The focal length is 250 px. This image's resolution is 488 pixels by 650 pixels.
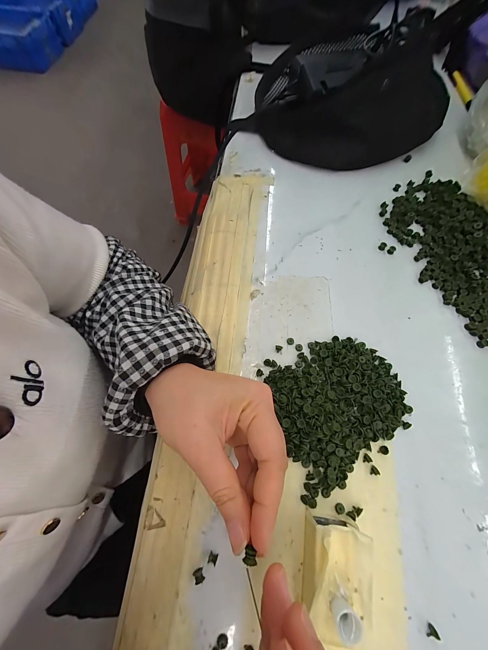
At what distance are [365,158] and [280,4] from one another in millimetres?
369

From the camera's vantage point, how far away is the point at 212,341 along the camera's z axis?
0.792ft

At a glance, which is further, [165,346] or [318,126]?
[318,126]

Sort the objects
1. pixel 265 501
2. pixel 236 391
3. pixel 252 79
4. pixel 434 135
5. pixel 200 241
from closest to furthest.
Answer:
pixel 265 501
pixel 236 391
pixel 200 241
pixel 434 135
pixel 252 79

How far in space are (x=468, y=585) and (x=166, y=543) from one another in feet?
0.721

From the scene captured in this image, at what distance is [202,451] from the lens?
0.148m

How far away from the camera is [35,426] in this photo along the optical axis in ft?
0.531

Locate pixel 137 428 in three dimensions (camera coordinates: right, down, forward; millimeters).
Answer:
(-83, 80, 193)

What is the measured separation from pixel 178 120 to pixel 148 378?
987 mm

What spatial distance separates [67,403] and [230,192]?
0.962 ft

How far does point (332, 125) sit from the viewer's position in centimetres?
31.1

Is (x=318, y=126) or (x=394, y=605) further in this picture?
(x=318, y=126)

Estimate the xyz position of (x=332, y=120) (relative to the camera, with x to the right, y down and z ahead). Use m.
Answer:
(0.109, -0.253, 0.307)

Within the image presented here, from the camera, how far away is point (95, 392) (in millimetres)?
209

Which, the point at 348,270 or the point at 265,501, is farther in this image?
the point at 348,270

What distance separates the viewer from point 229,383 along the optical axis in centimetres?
16.4

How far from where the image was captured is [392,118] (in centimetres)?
31.1

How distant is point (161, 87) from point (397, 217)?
82.0cm

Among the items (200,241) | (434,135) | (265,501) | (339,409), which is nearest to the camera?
(265,501)

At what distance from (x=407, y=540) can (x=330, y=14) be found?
72.4cm

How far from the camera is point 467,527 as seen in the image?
0.190m

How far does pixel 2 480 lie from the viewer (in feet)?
0.495

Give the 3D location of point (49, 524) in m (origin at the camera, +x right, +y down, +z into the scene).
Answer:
(-0.135, 0.139, 0.172)
